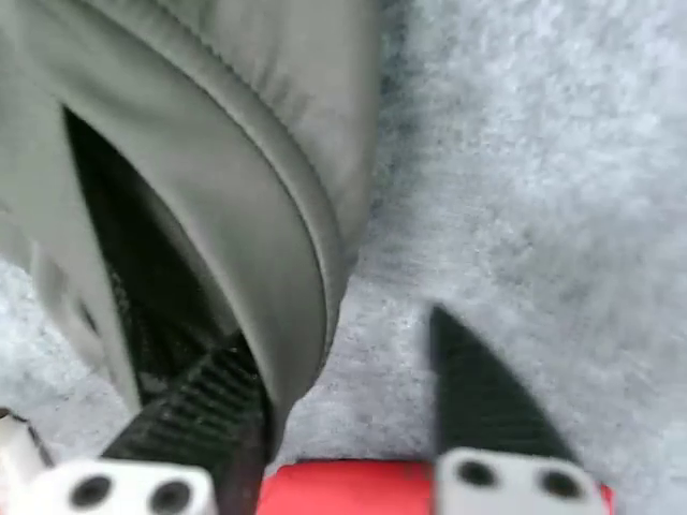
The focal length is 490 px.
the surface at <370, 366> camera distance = 6.6 inches
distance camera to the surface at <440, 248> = 5.4 inches
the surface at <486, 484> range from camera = 3.0 inches
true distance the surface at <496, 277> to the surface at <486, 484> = 2.9 inches
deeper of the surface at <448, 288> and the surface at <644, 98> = The surface at <448, 288>
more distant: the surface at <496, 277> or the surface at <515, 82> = The surface at <496, 277>
